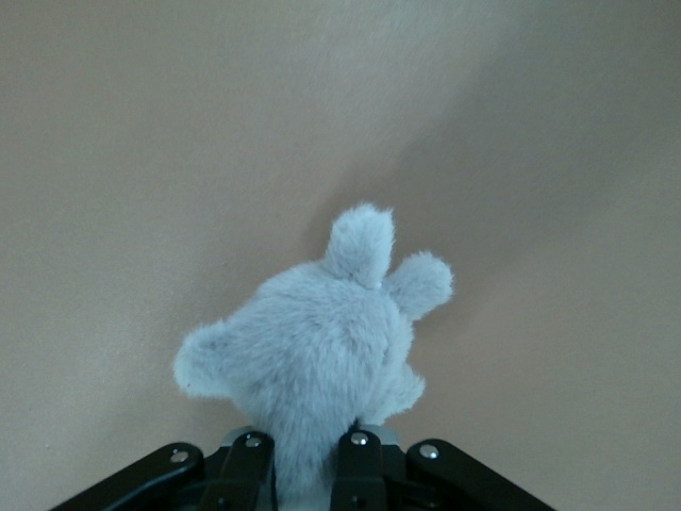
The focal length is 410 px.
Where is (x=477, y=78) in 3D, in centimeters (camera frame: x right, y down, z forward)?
(6.6, -8.8, 20.2)

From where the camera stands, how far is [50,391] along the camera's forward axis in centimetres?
22.7

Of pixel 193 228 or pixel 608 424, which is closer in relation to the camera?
pixel 193 228

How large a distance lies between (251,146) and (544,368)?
20.1 cm

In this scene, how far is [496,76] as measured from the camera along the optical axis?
7.95 inches

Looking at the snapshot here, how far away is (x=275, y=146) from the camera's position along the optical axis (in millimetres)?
208

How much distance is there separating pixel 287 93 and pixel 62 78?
112 millimetres

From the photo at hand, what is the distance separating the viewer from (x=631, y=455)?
0.241 metres

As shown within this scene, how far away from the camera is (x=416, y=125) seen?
20.6 cm

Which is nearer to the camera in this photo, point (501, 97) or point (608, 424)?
point (501, 97)

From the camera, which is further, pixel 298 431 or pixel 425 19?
pixel 425 19

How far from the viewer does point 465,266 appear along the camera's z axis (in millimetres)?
220

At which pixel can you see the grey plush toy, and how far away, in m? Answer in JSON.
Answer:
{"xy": [320, 357], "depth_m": 0.125}

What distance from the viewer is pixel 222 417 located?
0.229 metres

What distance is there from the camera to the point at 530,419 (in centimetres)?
23.7

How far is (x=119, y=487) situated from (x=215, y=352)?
0.145 ft

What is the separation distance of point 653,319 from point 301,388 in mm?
212

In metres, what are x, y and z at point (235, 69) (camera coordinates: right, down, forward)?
(-0.053, -0.092, 0.201)
